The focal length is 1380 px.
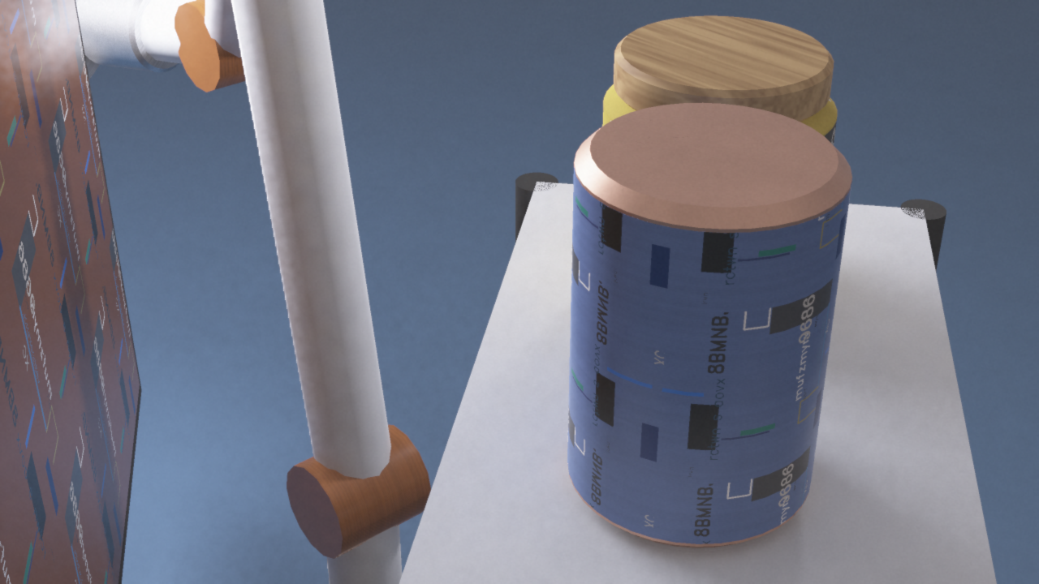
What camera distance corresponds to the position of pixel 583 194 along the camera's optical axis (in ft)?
1.19

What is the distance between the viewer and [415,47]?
1.97 meters

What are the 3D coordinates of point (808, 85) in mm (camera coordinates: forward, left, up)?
(454, -95, 68)

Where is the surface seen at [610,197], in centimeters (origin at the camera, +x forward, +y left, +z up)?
(35.3, -2.3, 2.4)

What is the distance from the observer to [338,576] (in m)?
0.87

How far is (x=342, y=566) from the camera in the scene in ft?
2.82

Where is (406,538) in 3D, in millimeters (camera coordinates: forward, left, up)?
(1060, 87, -189)

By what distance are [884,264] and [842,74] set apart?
1.40 metres

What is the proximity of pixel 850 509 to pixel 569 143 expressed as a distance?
1297mm

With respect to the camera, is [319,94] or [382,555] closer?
[319,94]

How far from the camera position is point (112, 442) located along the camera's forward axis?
837mm

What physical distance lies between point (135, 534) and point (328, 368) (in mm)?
357

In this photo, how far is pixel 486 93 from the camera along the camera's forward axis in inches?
71.65

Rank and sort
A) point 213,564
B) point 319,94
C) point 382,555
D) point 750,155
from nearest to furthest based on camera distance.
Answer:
point 750,155, point 319,94, point 382,555, point 213,564

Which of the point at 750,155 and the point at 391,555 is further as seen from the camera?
the point at 391,555

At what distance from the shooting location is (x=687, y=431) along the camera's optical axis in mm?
372

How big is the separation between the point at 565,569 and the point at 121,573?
51.4 centimetres

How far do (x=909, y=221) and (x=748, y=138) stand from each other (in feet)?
0.71

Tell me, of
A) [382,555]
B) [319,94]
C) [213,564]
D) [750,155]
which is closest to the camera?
[750,155]

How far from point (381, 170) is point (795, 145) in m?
1.27

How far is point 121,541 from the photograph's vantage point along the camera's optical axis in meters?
0.84

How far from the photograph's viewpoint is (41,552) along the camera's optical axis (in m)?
0.61
